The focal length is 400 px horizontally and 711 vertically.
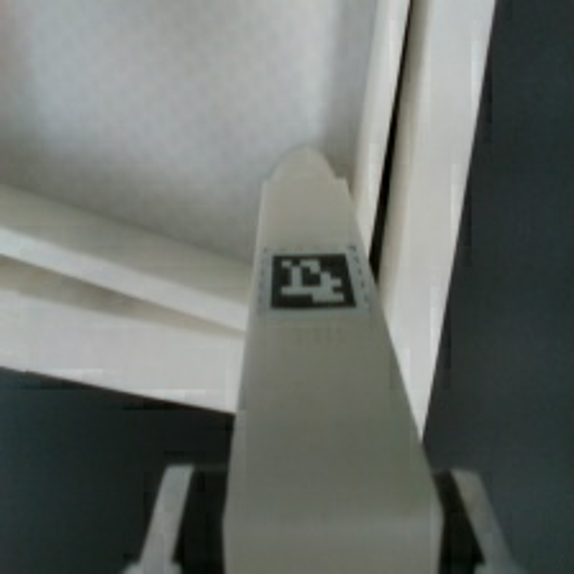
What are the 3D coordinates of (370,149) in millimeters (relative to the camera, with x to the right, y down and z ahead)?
(32, -30, 162)

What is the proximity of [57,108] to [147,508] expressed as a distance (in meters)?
0.12

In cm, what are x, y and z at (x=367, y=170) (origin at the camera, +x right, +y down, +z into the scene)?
(3.1, -2.6, 16.4)

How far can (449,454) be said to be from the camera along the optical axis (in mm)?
209

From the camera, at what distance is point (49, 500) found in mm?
224

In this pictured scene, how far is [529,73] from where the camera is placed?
16.8 centimetres

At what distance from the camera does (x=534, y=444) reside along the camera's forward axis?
206mm

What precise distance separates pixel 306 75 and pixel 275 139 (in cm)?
2.0

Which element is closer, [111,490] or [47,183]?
[47,183]

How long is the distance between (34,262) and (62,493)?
0.09m

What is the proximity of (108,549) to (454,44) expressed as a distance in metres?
0.23

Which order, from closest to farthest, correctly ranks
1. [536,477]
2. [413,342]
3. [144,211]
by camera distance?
1. [413,342]
2. [144,211]
3. [536,477]

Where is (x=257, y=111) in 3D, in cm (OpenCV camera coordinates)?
(-1.4, -4.1, 17.4)

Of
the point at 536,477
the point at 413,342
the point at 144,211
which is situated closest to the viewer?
the point at 413,342

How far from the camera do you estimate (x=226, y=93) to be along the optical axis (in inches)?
6.80

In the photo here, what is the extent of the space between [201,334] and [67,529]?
12.4 cm

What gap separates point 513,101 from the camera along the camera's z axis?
6.71 inches

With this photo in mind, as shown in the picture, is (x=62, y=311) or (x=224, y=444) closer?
(x=62, y=311)

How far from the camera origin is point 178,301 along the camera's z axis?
16.8cm

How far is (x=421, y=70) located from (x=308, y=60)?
0.05 metres

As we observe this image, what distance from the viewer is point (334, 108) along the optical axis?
0.566 feet

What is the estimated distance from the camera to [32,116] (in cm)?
17.7

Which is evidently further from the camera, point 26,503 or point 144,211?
point 26,503
